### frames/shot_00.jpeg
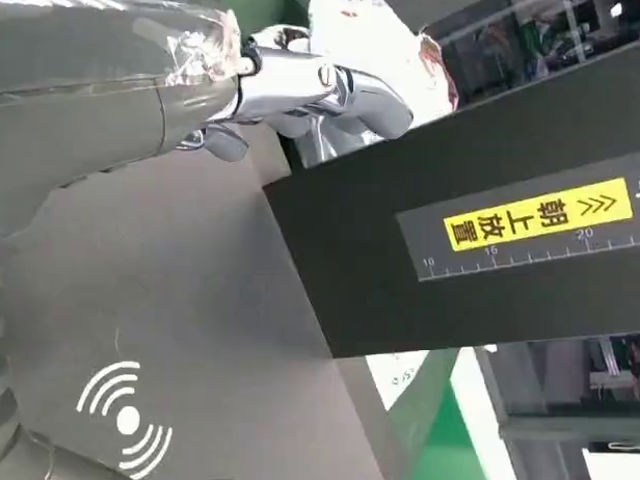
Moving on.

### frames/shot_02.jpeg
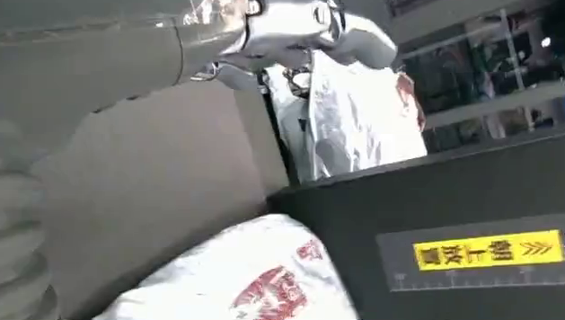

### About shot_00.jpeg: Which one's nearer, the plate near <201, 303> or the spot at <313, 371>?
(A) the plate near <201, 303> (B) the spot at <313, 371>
(A)

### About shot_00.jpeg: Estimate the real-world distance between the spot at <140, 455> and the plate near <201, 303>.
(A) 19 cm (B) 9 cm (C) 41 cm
(B)

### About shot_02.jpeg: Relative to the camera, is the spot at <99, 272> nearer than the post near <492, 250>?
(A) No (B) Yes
(B)

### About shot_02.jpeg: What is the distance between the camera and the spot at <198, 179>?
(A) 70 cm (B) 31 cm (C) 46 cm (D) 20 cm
(B)

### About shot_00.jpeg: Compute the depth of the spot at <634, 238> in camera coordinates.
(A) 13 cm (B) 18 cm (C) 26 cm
(C)

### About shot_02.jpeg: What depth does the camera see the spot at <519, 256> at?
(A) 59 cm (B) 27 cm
(B)

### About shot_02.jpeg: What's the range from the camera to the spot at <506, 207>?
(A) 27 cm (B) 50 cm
(A)

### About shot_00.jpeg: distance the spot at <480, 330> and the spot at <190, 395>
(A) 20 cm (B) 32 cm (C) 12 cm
(A)

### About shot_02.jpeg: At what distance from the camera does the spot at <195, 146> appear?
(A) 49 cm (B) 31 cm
(B)

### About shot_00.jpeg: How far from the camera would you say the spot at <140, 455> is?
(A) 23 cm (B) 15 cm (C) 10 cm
(A)

